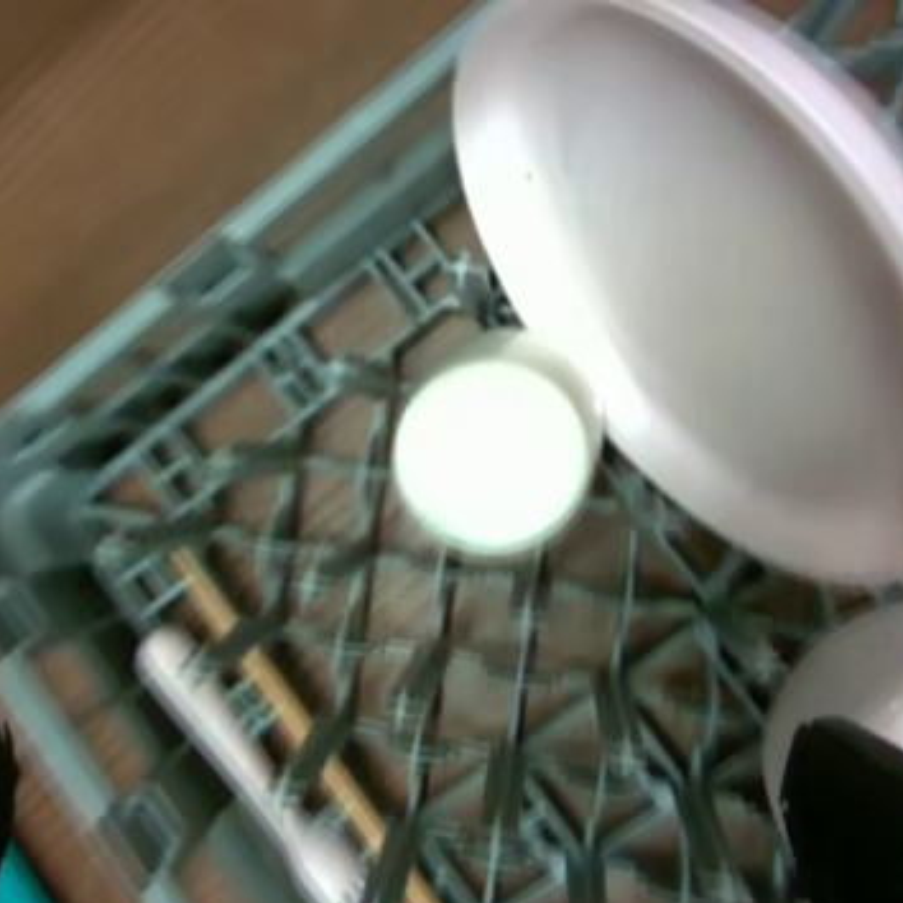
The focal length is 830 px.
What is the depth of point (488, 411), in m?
0.240
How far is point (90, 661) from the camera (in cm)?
33.3
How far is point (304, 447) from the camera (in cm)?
36.7
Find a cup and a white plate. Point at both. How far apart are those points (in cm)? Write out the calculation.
Cup: pixel (485, 457), depth ≈ 24.2 cm
White plate: pixel (715, 284), depth ≈ 23.8 cm
Gap in the image plane ≈ 8.3 cm
Depth gap = 24.2 - 23.8 = 0.4 cm
Distance = √(gap in the image plane² + depth gap²) = √(8.3² + 0.4²) = 8.3 cm
